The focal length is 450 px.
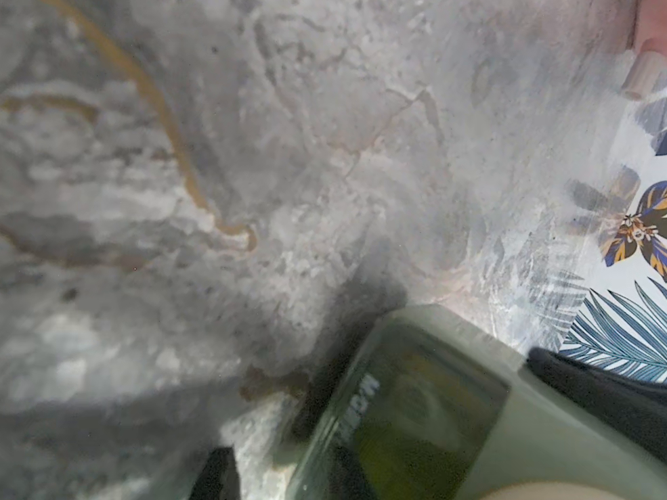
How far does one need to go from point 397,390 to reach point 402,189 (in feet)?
0.16

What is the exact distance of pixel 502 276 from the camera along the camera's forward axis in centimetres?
23.7

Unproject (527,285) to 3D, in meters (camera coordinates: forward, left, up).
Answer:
(0.298, -0.117, -0.019)

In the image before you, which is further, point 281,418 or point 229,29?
point 281,418

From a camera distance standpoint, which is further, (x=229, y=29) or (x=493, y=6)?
(x=493, y=6)

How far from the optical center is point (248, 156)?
7.0 centimetres

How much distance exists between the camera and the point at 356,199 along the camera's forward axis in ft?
0.33

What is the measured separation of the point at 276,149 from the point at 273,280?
0.03 m

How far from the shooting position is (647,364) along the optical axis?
719 millimetres

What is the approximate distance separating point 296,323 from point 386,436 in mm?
40

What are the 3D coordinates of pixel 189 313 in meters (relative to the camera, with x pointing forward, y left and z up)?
(0.074, 0.024, -0.010)

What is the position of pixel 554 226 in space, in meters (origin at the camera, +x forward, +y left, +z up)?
(0.289, -0.130, 0.014)

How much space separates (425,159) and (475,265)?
8.7cm

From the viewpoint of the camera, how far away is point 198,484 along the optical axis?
3.42 inches

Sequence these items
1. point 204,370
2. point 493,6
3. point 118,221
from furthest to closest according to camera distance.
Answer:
1. point 493,6
2. point 204,370
3. point 118,221

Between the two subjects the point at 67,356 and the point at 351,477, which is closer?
the point at 67,356

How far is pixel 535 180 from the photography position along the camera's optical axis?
0.21 m

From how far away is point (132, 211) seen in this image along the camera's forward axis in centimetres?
5.8

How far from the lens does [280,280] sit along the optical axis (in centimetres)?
9.0

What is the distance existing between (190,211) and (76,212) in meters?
0.02

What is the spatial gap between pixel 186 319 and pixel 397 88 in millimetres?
60

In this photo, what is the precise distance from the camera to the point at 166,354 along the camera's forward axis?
7.4 cm

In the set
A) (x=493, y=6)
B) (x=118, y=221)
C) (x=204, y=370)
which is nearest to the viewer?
(x=118, y=221)
